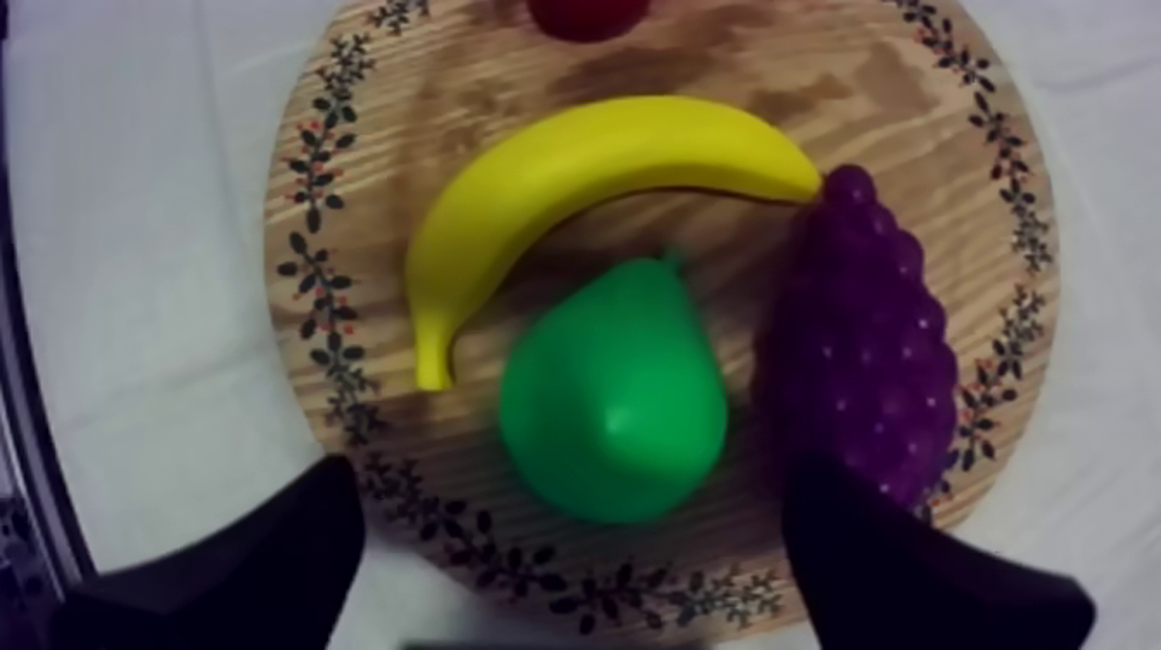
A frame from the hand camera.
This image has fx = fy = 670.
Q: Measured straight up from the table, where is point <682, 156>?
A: 2.8 cm.
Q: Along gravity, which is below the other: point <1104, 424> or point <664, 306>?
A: Point <1104, 424>.
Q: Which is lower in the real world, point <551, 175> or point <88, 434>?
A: Point <88, 434>.
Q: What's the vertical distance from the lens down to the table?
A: 22.2 cm.
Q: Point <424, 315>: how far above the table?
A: 2.0 cm.
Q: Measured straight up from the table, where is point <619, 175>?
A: 2.7 cm.
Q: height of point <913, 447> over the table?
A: 5.3 cm.
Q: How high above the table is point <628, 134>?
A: 3.1 cm.
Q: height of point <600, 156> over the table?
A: 3.0 cm.
